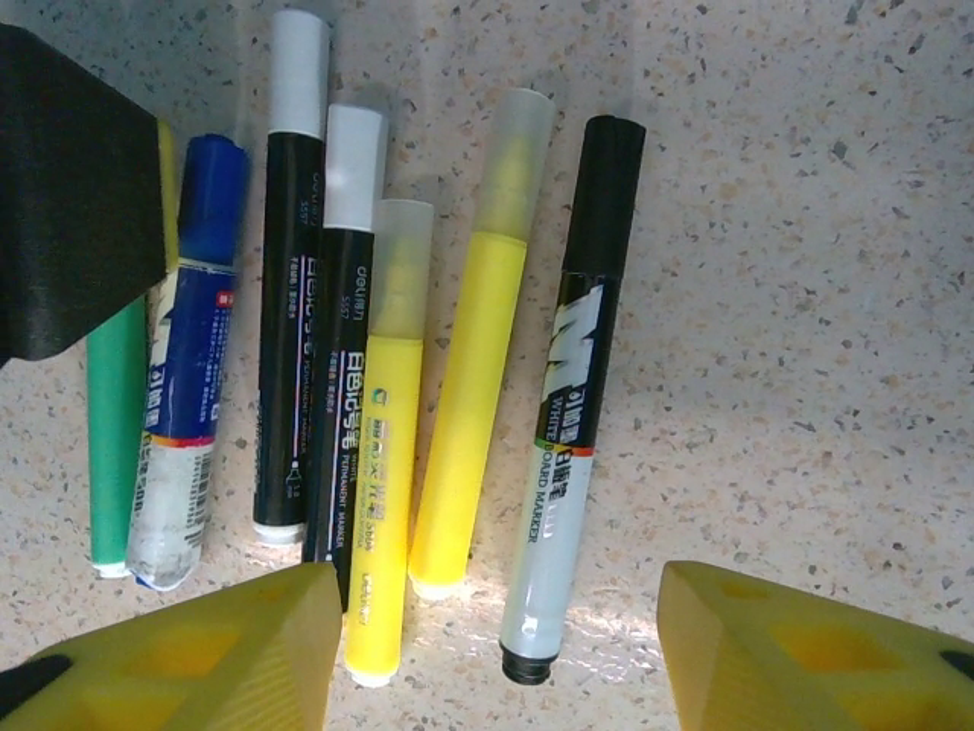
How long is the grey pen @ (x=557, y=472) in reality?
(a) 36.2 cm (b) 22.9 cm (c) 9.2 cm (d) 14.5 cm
d
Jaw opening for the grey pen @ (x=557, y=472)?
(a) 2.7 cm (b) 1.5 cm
b
